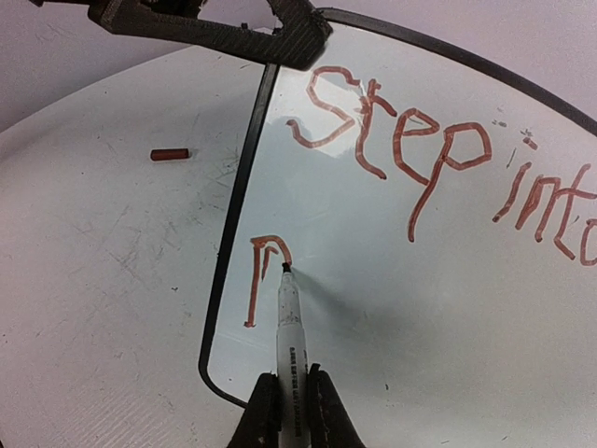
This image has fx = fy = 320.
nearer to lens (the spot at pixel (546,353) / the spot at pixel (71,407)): spot at pixel (546,353)
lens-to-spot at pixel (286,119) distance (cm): 12
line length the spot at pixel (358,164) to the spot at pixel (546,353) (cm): 13
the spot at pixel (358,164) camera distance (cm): 12
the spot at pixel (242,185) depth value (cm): 13
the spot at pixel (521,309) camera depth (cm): 11
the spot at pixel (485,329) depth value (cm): 12
